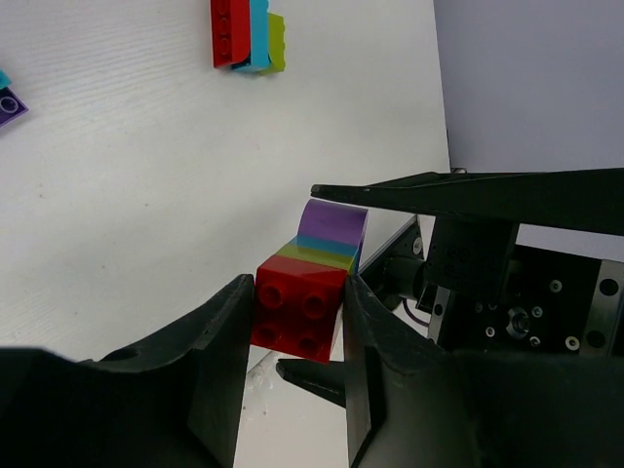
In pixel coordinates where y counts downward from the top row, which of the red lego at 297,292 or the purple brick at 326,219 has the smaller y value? the purple brick
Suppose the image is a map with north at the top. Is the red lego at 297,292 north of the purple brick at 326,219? no
